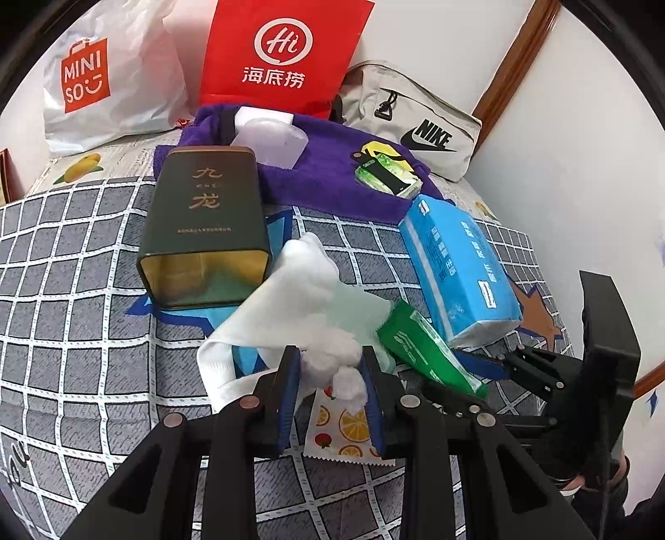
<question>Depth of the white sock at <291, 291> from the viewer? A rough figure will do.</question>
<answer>157 millimeters.</answer>
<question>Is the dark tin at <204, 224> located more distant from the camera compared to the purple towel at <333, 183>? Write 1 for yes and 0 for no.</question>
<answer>0</answer>
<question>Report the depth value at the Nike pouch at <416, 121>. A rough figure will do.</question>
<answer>376 millimeters.</answer>
